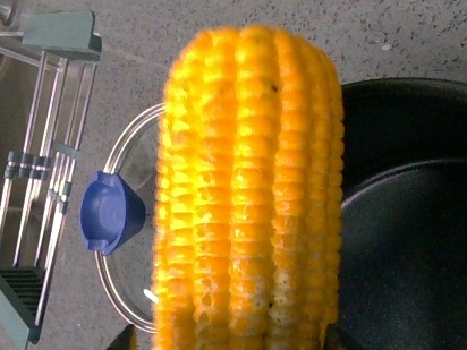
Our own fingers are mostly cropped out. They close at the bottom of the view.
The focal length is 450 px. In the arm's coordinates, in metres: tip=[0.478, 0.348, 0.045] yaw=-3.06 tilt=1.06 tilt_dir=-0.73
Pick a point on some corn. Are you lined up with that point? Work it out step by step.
Corn: at (247, 242)
Spot straight below the gripper: (219, 335)
Gap right in the image ≈ 0.006 m
Gap up in the image ≈ 0.021 m
Image right, in the arm's axes = (cos(yaw), sin(yaw)) = (cos(-3.06), sin(-3.06)) = (-0.997, -0.082)
Image up, in the arm's axes = (-sin(yaw), cos(yaw)) = (0.082, -0.997)
Move = gap right × image right + gap up × image up = 0.006 × (-0.997, -0.082) + 0.021 × (0.082, -0.997) = (-0.004, -0.021) m
Goal = tip + move = (0.478, 0.348) + (-0.004, -0.021) = (0.474, 0.327) m
Distance to move = √((-0.004)² + (-0.021)²) = 0.021 m
Lined up (within 0.02 m)? 0.021 ≥ 0.02, so no
